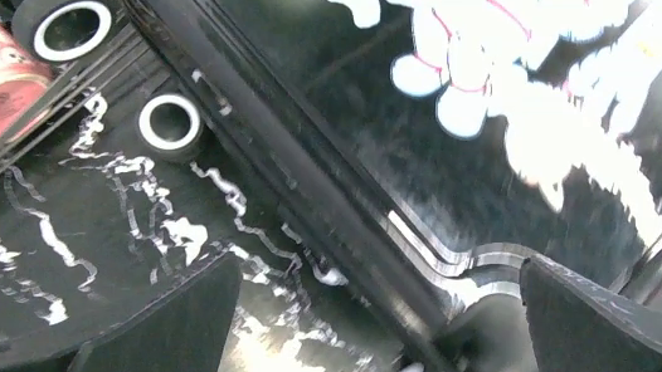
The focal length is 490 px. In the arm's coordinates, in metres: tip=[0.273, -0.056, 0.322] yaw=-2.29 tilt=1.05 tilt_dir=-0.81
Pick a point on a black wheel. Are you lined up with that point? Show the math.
Black wheel: at (63, 20)
Where the gripper would land if lowered straight down: (330, 280)
Offset right in the image ≈ -0.149 m
Offset up in the image ≈ 0.128 m
Image right, in the arm's axes = (cos(yaw), sin(yaw)) = (cos(-2.29), sin(-2.29)) = (-0.659, -0.752)
Image up, in the arm's axes = (-sin(yaw), cos(yaw)) = (0.752, -0.659)
Move = offset right × image right + offset up × image up = -0.149 × (-0.659, -0.752) + 0.128 × (0.752, -0.659) = (0.194, 0.028) m
Target = tip + move = (0.273, -0.056) + (0.194, 0.028) = (0.467, -0.028) m
Distance to move = √(0.194² + 0.028²) = 0.196 m
Lined up (within 0.02 m)? 0.196 ≥ 0.02, so no
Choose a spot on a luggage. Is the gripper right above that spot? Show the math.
Luggage: at (461, 89)
Where the gripper would land if lowered straight down: (330, 280)
Offset right in the image ≈ 0.055 m
Offset up in the image ≈ 0.095 m
Image right, in the arm's axes = (cos(yaw), sin(yaw)) = (cos(-2.29), sin(-2.29)) = (-0.659, -0.752)
Image up, in the arm's axes = (-sin(yaw), cos(yaw)) = (0.752, -0.659)
Move = offset right × image right + offset up × image up = 0.055 × (-0.659, -0.752) + 0.095 × (0.752, -0.659) = (0.035, -0.104) m
Target = tip + move = (0.273, -0.056) + (0.035, -0.104) = (0.308, -0.160) m
Distance to move = √(0.035² + (-0.104)²) = 0.110 m
Lined up (within 0.02 m)? 0.110 ≥ 0.02, so no
